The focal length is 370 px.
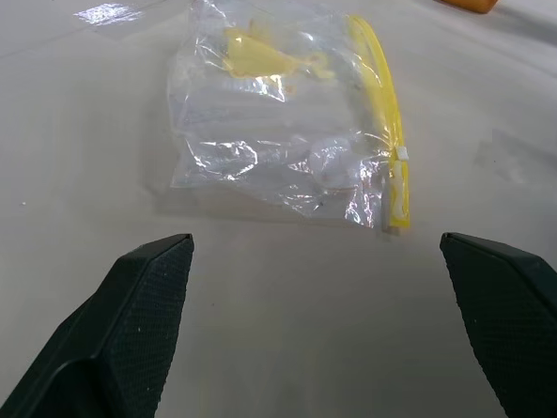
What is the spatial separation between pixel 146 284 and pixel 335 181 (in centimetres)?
16.1

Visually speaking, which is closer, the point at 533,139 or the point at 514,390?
the point at 514,390

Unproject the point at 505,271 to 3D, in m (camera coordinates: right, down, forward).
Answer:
(0.045, 0.013, 0.073)

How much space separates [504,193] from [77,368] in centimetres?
26.3

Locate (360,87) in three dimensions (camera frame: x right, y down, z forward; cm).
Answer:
(6.3, -9.3, 28.6)

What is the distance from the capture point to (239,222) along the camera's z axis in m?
0.191

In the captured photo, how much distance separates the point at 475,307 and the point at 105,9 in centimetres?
36.5

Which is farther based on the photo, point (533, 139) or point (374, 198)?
point (533, 139)

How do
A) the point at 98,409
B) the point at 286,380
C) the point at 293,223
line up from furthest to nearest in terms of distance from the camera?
the point at 293,223 > the point at 286,380 > the point at 98,409

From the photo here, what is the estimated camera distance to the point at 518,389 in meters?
0.068

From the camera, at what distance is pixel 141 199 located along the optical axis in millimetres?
195

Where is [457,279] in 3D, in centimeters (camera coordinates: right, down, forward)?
(4.5, 1.8, 9.3)

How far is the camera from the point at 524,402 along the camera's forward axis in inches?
2.60

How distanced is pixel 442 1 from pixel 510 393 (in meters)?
0.510

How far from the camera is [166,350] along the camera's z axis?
0.077 meters

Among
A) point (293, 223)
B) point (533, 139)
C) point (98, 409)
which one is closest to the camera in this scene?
point (98, 409)

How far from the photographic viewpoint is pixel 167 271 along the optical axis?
0.081 metres

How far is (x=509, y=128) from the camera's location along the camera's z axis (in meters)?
0.293

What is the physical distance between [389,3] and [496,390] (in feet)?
1.487

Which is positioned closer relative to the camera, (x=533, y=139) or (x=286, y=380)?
(x=286, y=380)

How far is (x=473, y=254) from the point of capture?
0.086m

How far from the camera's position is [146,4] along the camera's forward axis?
33.4cm

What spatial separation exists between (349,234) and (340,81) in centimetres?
14.6
